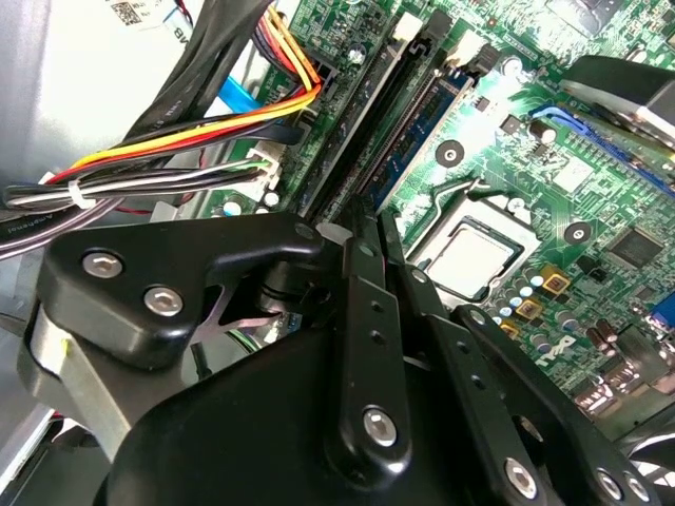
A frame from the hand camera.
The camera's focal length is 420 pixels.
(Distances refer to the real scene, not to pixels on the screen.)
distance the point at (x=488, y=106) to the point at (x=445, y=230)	5.5 cm.
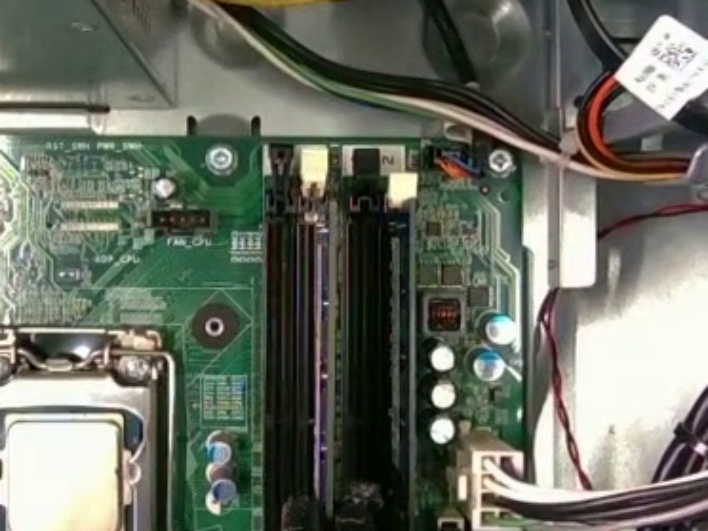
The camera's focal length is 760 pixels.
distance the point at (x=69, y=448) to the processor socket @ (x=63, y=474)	0.7 cm.
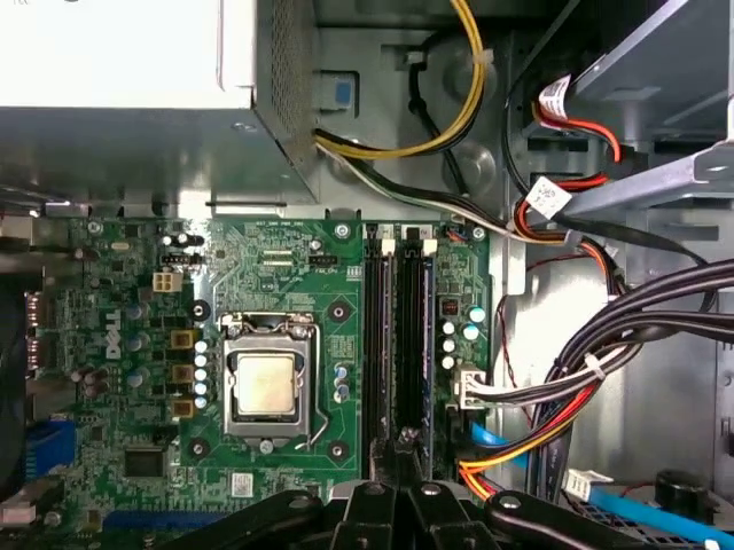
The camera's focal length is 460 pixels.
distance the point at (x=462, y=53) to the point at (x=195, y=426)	25.3 cm.
